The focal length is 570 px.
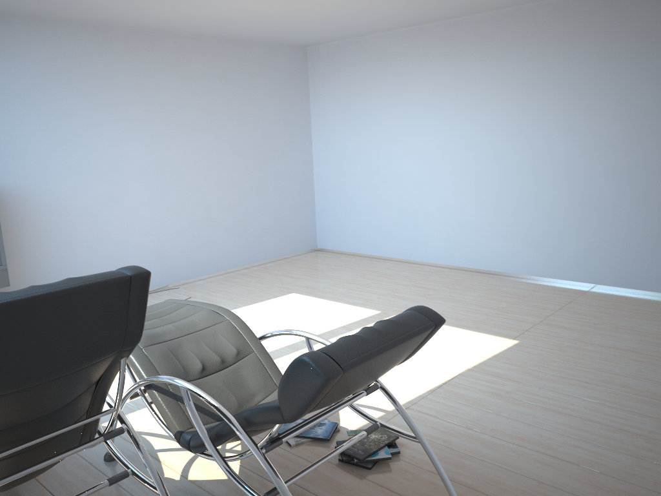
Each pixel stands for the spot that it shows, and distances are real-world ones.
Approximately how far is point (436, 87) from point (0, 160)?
472 cm

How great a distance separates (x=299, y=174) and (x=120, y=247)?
2.87m

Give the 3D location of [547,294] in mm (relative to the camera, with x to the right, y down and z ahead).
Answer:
(2211, 476, 5826)

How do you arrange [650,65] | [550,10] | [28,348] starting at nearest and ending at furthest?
1. [28,348]
2. [650,65]
3. [550,10]

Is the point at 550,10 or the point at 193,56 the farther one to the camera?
the point at 193,56

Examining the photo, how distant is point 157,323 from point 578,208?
4.56 metres

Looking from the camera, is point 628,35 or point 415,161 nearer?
point 628,35

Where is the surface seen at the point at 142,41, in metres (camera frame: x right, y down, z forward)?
(-2.06, -2.26, 6.26)

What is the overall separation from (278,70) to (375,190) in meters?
2.09

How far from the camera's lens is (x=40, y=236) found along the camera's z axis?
5667 millimetres

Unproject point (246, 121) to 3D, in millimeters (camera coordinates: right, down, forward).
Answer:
(-1085, -1638, 7429)

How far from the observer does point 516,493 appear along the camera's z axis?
8.79 ft

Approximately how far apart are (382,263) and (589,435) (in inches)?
181

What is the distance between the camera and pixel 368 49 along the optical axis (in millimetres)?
7396

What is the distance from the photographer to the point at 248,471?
2962 millimetres

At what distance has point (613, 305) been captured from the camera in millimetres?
5377

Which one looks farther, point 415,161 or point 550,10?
point 415,161

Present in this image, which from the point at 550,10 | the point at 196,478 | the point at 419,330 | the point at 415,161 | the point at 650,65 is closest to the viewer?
the point at 419,330

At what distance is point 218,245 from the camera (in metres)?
7.28

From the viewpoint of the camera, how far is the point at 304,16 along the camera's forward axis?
19.9 feet

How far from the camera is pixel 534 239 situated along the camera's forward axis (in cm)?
634

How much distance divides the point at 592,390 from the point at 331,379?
2.52 metres

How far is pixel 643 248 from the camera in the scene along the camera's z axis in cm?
561
